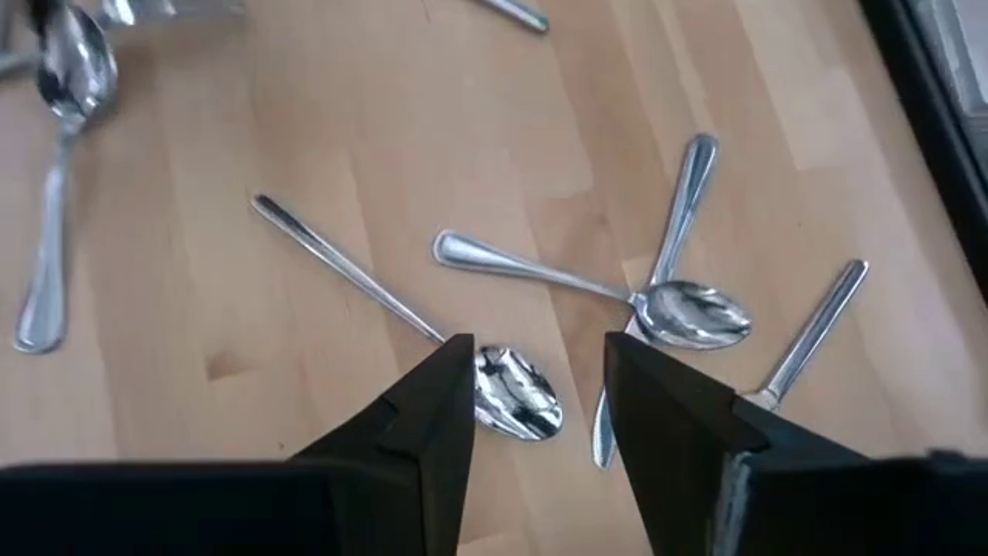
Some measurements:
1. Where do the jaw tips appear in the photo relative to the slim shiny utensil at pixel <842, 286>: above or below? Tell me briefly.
In the photo, the jaw tips are below the slim shiny utensil at pixel <842, 286>.
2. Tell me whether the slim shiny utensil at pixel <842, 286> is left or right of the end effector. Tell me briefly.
I'd say right.
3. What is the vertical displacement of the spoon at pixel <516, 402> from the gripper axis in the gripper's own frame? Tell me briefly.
Looks like 9.3 cm down.
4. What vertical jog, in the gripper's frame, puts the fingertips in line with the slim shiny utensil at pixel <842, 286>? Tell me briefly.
You'd move 6.3 cm down.
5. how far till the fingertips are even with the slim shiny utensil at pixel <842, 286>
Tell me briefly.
19.8 cm forward.
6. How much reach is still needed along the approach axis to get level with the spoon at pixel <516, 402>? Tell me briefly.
About 11.8 cm.
